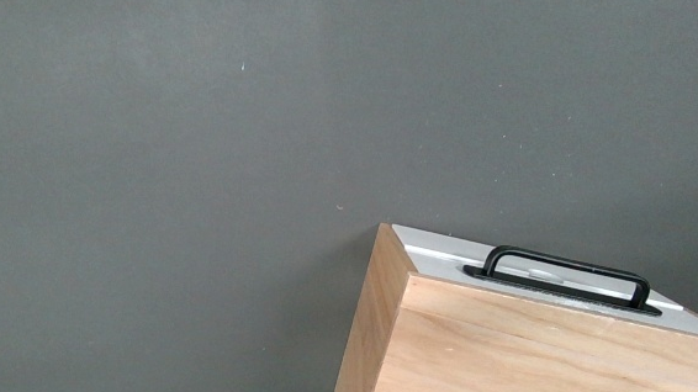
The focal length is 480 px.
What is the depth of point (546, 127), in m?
0.575
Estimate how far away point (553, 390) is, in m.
0.449
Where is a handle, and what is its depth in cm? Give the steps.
Pixel: (488, 273)
Edges: (486, 260), (649, 294)
Apparent size = √((649 - 486)² + (294 - 260)²) = 167 px
Physical size ≈ 16.9 cm
Depth = focal length · physical size / apparent size = 480 · 16.9 / 167 = 48.6 cm
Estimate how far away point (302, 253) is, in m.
0.628
